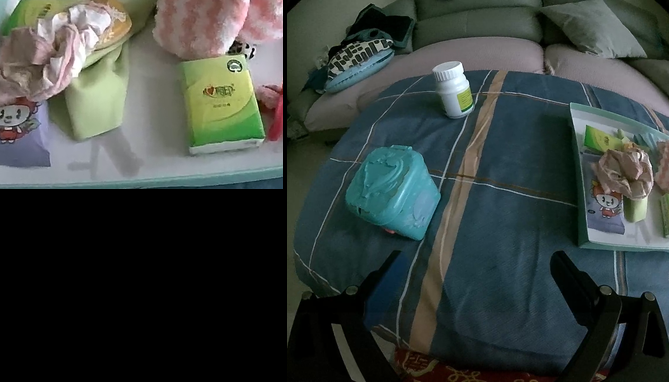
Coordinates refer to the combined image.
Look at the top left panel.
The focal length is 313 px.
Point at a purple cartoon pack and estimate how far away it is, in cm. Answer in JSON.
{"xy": [16, 136], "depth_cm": 19.6}
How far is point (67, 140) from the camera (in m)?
0.210
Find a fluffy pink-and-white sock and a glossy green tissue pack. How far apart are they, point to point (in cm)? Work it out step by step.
Fluffy pink-and-white sock: at (226, 4), depth ≈ 18.5 cm
Glossy green tissue pack: at (221, 105), depth ≈ 18.9 cm
Offset in the image plane ≈ 6.5 cm
Depth offset = 18.9 − 18.5 = 0.4 cm
Distance = √(offset in the image plane² + depth offset²) = √(6.5² + 0.4²) = 6.5 cm
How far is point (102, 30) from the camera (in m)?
0.199
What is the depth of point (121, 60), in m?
0.230
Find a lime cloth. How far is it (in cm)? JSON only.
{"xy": [94, 100], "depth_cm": 20.2}
